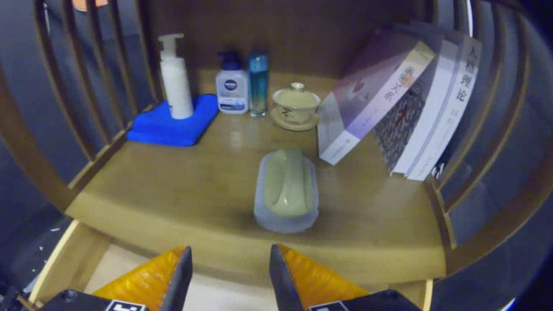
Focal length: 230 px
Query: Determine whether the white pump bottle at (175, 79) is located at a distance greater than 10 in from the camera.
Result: yes
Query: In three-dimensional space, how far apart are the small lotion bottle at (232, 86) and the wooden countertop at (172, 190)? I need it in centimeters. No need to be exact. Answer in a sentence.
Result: The Euclidean distance from the small lotion bottle at (232, 86) to the wooden countertop at (172, 190) measures 24 cm.
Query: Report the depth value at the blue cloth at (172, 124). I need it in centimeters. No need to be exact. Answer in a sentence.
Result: The estimated depth of the blue cloth at (172, 124) from the camera is 36 cm.
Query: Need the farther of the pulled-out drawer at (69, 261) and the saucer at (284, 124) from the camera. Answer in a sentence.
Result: Comparing how far the pulled-out drawer at (69, 261) and the saucer at (284, 124) are from the camera, the farther is the saucer.
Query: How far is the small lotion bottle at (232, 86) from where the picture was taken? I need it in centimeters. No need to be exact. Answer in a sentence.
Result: The camera sees the small lotion bottle at (232, 86) at a depth of 39 cm.
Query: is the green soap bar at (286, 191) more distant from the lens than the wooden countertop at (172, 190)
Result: no
